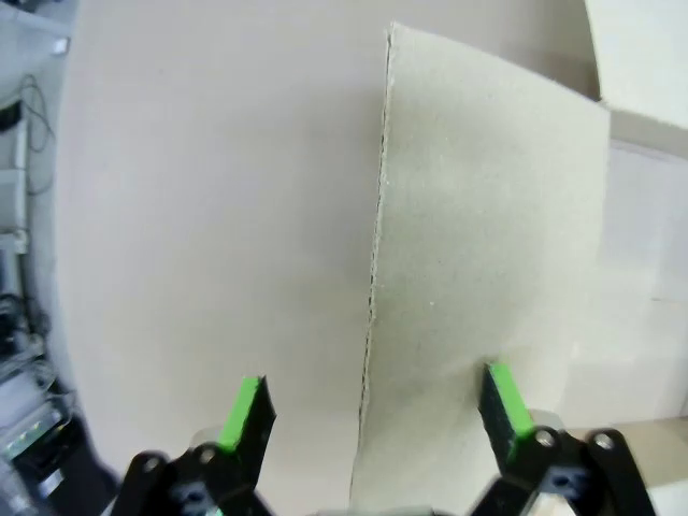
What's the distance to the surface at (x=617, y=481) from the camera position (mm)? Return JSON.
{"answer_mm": 70}

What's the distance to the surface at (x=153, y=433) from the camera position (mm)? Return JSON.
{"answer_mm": 361}

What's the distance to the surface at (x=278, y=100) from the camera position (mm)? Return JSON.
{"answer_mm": 262}

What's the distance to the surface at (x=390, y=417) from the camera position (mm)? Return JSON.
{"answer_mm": 143}

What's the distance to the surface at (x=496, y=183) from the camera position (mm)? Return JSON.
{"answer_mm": 126}

